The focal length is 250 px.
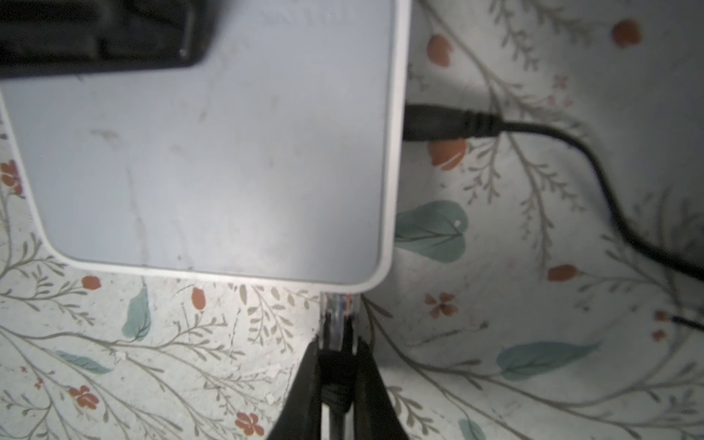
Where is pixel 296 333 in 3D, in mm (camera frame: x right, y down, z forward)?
(-17, 44, 97)

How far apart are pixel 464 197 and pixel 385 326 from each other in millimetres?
51

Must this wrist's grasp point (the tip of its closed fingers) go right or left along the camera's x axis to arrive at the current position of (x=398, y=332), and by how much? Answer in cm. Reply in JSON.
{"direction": "right", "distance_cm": 2.3}

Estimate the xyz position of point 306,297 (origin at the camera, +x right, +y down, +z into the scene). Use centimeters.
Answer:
(-1.2, 2.9, 9.3)

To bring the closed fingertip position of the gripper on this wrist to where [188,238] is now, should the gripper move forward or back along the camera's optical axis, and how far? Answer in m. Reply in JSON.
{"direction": "back", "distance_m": 0.027}

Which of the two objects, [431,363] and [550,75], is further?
[431,363]

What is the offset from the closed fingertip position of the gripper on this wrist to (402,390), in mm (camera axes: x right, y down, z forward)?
(26, 15, 3)

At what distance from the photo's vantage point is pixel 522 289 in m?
0.08

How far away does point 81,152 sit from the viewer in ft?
0.21

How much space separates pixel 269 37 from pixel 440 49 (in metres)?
0.04

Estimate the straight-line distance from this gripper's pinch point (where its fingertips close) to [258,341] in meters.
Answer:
0.03

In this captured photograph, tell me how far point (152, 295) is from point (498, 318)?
133 mm

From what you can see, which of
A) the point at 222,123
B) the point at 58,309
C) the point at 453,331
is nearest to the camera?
the point at 222,123

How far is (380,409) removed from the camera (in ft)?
0.21

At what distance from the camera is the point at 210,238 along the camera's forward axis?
0.219 ft

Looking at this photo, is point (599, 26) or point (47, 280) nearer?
point (599, 26)

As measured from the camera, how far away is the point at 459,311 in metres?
0.09

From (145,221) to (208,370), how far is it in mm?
75

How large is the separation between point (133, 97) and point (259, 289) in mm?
66

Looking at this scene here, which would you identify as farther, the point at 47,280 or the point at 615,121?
the point at 47,280

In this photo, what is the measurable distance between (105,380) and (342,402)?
12.3cm

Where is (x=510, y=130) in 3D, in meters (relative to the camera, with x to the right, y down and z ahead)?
(0.048, -0.022, 0.069)

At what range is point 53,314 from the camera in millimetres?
113

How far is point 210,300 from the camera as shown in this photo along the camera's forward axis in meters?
0.10

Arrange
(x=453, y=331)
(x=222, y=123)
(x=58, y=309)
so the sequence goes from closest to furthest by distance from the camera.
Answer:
(x=222, y=123) < (x=453, y=331) < (x=58, y=309)

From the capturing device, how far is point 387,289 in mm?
87

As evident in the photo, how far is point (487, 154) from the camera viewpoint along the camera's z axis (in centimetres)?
7.2
